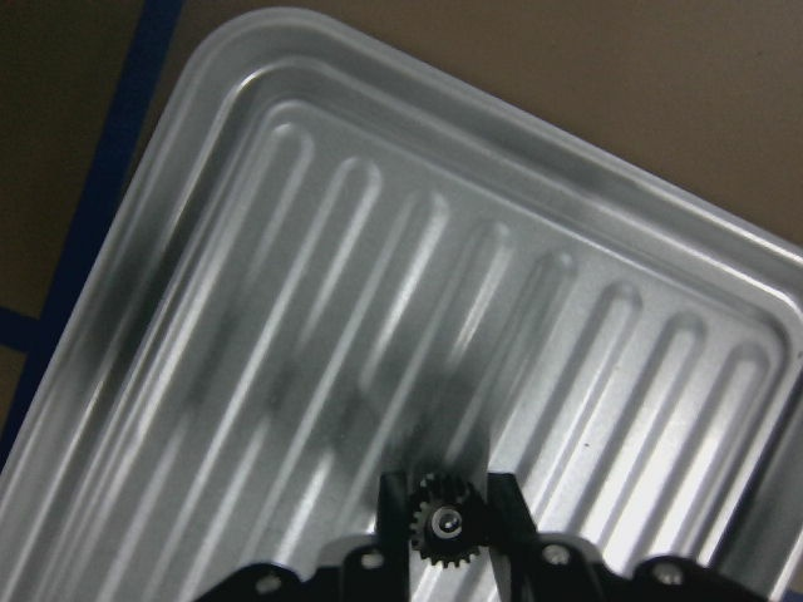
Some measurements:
The camera depth at the ribbed metal tray at column 364, row 272 is 16 centimeters.
